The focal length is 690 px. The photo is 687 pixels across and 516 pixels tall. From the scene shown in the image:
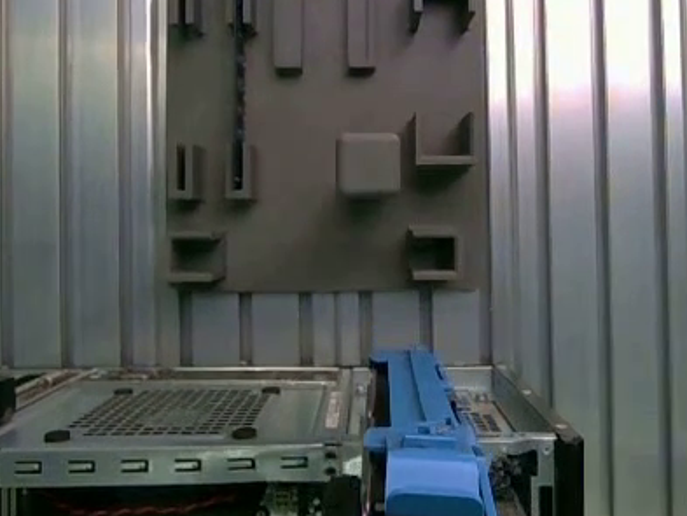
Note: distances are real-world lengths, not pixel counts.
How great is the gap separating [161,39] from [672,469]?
0.444m

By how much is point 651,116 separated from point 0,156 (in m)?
0.434

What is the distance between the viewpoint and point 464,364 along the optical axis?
1.498 ft

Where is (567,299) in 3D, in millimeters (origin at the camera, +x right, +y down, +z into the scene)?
(148, 28, 454)

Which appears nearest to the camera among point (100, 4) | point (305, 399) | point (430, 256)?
point (305, 399)

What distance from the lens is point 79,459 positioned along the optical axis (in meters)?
0.294

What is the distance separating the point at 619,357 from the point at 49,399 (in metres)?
0.348

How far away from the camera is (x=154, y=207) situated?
46.0 cm

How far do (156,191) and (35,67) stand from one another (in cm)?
11.6

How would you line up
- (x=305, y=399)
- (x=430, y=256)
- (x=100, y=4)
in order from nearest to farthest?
(x=305, y=399) → (x=430, y=256) → (x=100, y=4)

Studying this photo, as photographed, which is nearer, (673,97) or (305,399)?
(305,399)

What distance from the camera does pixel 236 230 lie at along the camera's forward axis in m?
0.451

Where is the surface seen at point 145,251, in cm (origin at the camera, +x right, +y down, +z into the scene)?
(-12.9, -0.5, 46.2)

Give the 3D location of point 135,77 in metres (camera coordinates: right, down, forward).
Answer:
(-0.138, -0.120, 0.458)

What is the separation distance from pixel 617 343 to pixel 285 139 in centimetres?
25.7

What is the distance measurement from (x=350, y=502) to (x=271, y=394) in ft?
0.814

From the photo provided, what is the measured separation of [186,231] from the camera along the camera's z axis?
0.416 meters

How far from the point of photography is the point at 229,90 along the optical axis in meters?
0.447

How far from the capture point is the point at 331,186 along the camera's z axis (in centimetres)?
44.8

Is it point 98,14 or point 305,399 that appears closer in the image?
point 305,399

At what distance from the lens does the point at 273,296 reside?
45.8cm

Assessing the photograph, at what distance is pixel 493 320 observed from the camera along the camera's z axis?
45.6 centimetres

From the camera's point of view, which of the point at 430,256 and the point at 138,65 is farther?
the point at 138,65
